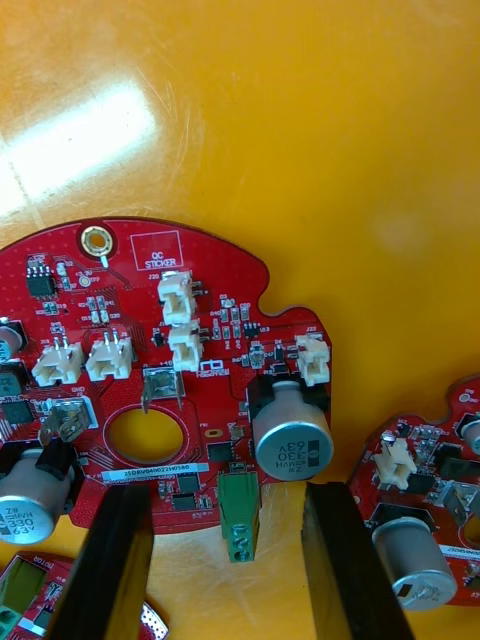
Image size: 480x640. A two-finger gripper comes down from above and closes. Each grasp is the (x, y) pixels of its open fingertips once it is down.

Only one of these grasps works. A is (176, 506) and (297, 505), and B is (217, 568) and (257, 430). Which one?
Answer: A

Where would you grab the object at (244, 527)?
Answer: [[177, 509], [297, 507]]

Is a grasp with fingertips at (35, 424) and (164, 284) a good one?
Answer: No

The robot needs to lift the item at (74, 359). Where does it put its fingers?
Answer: [[69, 297], [107, 409]]

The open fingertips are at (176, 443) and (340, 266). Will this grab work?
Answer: No

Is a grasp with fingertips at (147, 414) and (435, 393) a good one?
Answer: Yes

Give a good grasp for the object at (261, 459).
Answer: [[201, 403], [377, 393]]

